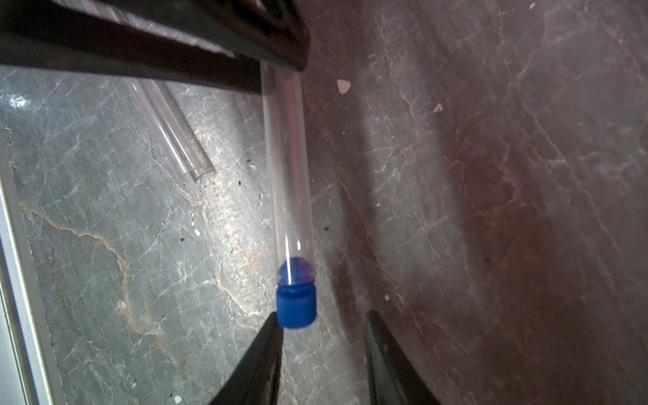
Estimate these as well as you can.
What distance is the blue stopper seen at [295, 297] from the camera at, in millimetres? Looks like 81 mm.
how far the test tube seen at [293, 262] from gripper fingers
Use millimetres. roughly 33 mm
in gripper frame, up/down to the blue stopper seen at [295, 297], in millimetres? Just 23 mm up.
How far apart sideways are the gripper tips and the blue stopper seen at [295, 297], and in what direction, in millimetres? Looks like 9 mm to the left.
